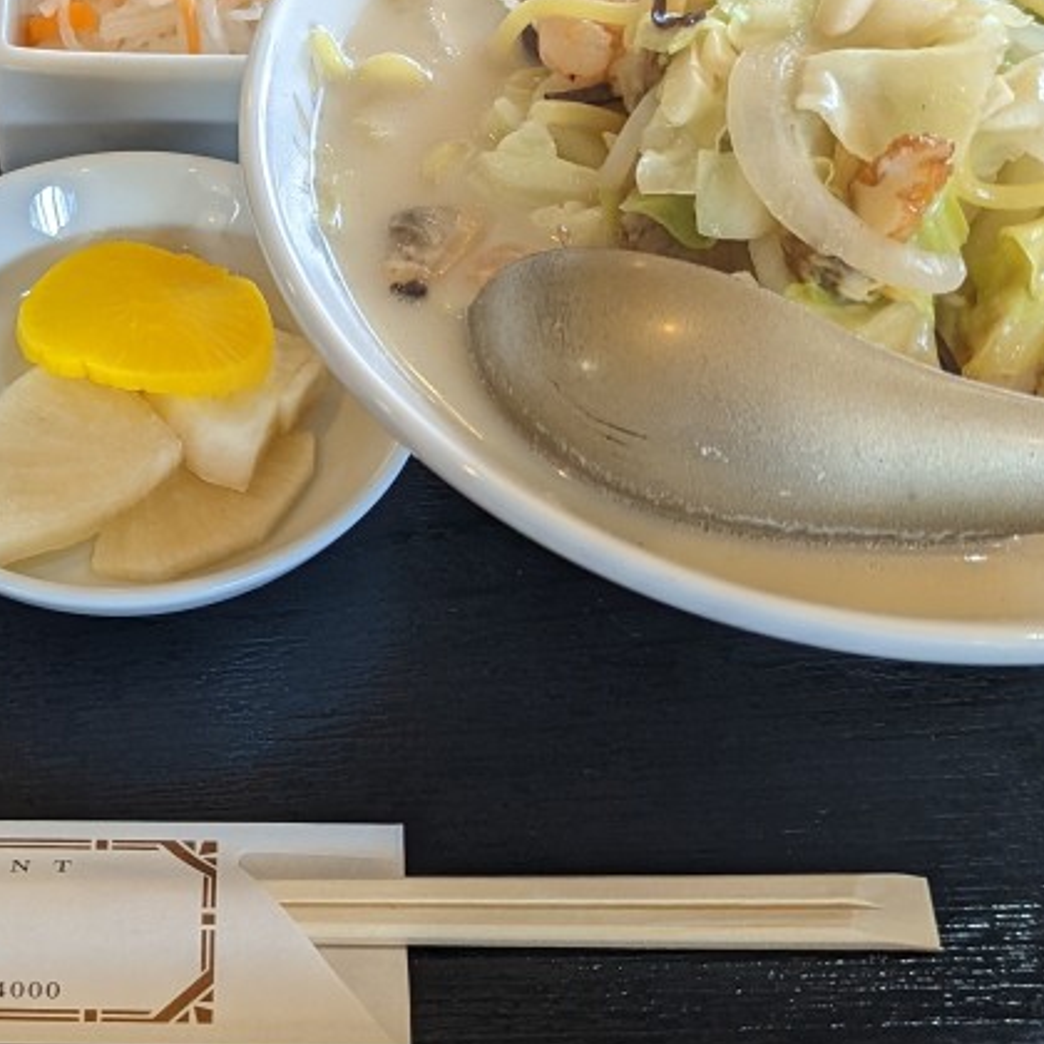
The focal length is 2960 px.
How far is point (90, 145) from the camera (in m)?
0.524
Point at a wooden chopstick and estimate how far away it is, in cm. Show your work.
Location: (630, 908)
Edge pixels: (264, 888), (930, 913)
Apparent size = √((930 − 264)² + (913 − 888)²) = 666 px
Real size ≈ 9.6 cm
Depth = focal length × real size / apparent size = 2960 × 9.6 / 666 = 42.7 cm
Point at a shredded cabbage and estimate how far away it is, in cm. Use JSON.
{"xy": [918, 100], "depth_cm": 41.9}
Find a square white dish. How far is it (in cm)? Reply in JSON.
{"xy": [132, 75], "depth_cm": 50.5}
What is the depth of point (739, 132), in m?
0.423
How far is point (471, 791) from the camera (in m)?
0.445
